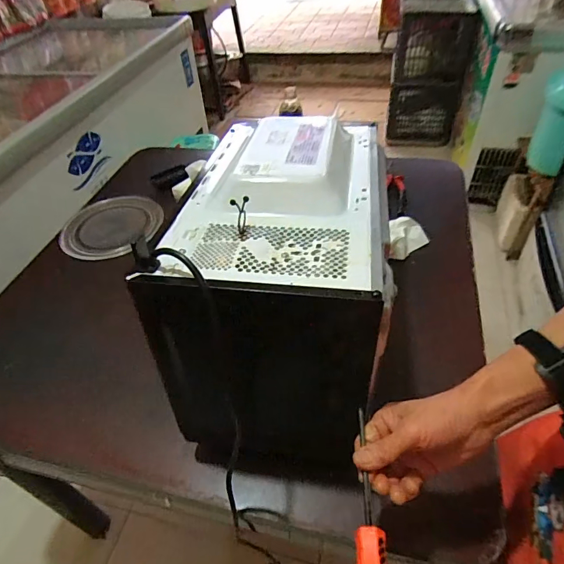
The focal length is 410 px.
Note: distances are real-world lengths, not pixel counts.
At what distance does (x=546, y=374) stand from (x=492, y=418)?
0.06 metres

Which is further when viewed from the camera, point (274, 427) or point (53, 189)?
point (53, 189)

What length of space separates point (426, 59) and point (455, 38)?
7.95 inches

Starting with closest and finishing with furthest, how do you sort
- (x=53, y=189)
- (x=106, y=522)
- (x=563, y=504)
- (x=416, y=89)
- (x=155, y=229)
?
(x=563, y=504), (x=155, y=229), (x=106, y=522), (x=53, y=189), (x=416, y=89)

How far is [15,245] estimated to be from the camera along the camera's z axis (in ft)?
5.00

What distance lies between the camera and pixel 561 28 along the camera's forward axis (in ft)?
5.79

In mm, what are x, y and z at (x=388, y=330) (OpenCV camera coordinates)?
(100, 46, 389)

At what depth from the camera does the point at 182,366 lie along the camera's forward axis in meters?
0.47

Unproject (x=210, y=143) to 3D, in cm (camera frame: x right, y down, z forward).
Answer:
(-35.2, -67.4, 200.9)

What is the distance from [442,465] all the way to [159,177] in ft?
3.22

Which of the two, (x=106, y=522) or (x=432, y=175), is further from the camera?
(x=106, y=522)

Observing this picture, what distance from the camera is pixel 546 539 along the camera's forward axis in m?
0.45

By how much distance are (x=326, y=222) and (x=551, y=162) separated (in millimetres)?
1622

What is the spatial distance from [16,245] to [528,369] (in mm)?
1701

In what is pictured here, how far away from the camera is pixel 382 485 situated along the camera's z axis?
0.38 meters

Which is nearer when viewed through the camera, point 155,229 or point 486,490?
point 486,490

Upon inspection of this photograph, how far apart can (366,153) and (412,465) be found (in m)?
0.41

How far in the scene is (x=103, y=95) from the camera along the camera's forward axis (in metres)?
1.90

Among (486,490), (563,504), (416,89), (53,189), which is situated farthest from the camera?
(416,89)

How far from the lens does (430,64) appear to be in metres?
2.40

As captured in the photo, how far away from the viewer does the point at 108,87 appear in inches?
75.17

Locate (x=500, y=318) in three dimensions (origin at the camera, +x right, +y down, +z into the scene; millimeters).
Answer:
(905, 157, 1731)

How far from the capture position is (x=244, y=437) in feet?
1.75
